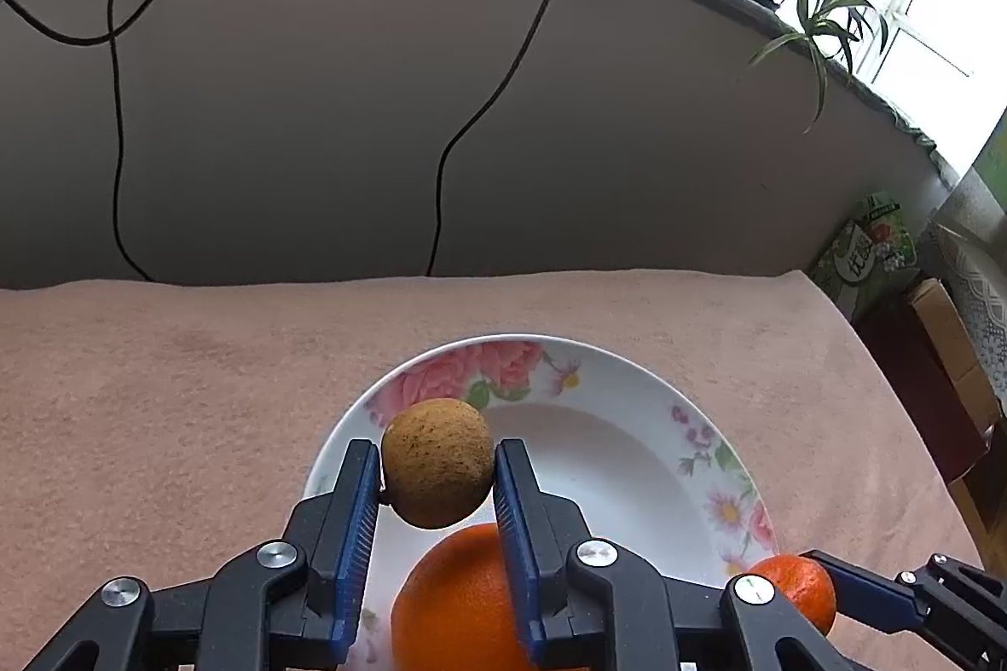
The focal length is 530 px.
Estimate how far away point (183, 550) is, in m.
0.148
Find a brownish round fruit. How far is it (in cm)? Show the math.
Position in the image: (439, 444)
Edges: (431, 399), (445, 526)
Span in the image = √((445 - 431)² + (526 - 399)²) = 128 px
Actual span ≈ 2.9 cm
Distance = focal length × actual span / span in the image = 530 × 2.9 / 128 = 12.0 cm
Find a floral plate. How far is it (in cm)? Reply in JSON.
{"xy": [615, 440], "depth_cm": 20.4}
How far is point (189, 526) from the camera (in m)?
0.154
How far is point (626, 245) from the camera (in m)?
0.516
